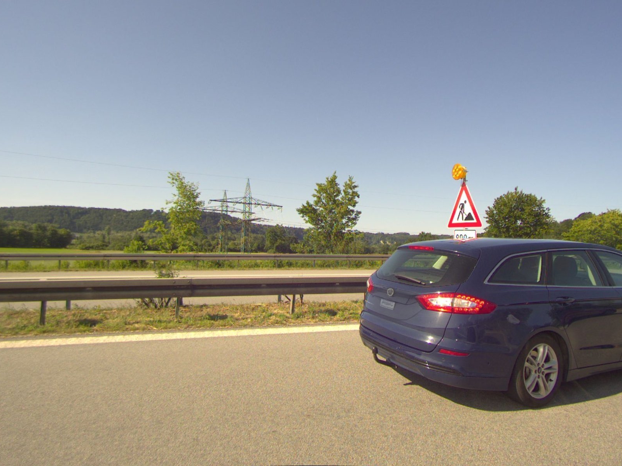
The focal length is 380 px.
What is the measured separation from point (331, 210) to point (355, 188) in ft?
8.11

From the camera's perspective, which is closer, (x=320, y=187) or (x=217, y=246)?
(x=217, y=246)

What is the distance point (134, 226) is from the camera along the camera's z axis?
21894mm

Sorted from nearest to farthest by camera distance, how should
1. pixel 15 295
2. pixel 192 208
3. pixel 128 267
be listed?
1. pixel 15 295
2. pixel 128 267
3. pixel 192 208

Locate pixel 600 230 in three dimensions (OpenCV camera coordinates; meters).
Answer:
(29.36, -0.22, 38.51)

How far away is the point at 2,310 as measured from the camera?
6570mm

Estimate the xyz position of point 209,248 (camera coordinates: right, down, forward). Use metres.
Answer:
(-5.95, 0.85, 22.40)

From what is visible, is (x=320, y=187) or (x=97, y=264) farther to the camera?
(x=320, y=187)

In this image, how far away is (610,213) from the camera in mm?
37924

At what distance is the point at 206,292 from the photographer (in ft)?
20.3

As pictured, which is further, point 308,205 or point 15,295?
point 308,205

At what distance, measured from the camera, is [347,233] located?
2552cm

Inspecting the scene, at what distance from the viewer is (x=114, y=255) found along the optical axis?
18.0 meters

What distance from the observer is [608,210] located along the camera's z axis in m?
38.4

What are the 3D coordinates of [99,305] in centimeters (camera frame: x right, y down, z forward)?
(-440, 144, 802)

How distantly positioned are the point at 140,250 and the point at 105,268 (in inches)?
160

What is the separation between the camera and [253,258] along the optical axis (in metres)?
22.3

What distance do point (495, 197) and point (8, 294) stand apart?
39.7 meters

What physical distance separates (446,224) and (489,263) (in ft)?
19.3

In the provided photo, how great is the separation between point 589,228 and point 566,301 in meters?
46.5

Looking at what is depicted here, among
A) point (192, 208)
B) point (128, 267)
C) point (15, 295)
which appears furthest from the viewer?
point (192, 208)

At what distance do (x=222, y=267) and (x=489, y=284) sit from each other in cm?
1643

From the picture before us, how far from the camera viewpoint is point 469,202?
845 centimetres
